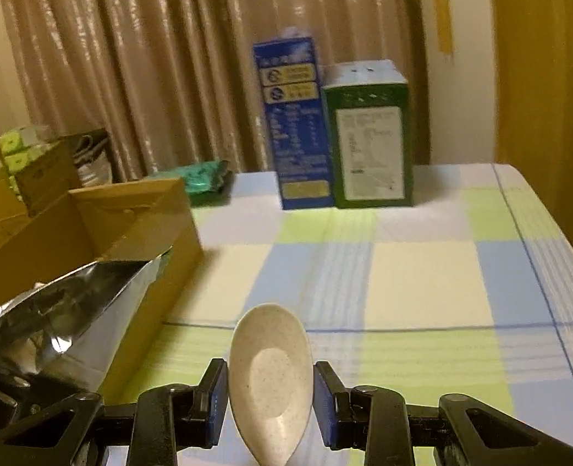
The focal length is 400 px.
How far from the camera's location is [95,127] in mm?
1720

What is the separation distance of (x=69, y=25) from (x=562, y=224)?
195.0cm

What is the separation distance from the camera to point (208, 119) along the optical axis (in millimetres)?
1589

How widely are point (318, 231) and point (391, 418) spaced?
539 mm

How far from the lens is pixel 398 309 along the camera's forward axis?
0.442m

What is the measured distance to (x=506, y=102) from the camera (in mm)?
678

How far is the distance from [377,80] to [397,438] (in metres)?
0.571

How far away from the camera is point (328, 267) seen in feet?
1.744

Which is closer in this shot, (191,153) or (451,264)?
(451,264)

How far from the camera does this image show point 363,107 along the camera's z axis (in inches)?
22.40

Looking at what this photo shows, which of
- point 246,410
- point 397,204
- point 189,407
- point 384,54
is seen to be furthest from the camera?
point 384,54

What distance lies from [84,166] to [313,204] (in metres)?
1.188

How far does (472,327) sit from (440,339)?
41mm

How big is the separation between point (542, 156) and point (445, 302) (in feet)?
1.627

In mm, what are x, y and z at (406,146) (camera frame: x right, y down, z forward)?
(178, -131, 588)

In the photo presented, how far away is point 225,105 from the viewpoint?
1.548m

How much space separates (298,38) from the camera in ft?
1.769

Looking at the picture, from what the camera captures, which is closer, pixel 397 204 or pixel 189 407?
pixel 189 407

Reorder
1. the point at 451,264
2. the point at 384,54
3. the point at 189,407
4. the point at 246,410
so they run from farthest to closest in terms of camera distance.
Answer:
1. the point at 384,54
2. the point at 451,264
3. the point at 246,410
4. the point at 189,407

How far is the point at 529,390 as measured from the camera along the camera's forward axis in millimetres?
311

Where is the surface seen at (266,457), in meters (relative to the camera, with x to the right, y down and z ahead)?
(-0.006, 0.071, 0.116)

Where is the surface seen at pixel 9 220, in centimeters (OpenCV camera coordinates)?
(-88.5, -6.1, 110.5)

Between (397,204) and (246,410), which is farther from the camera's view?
(397,204)
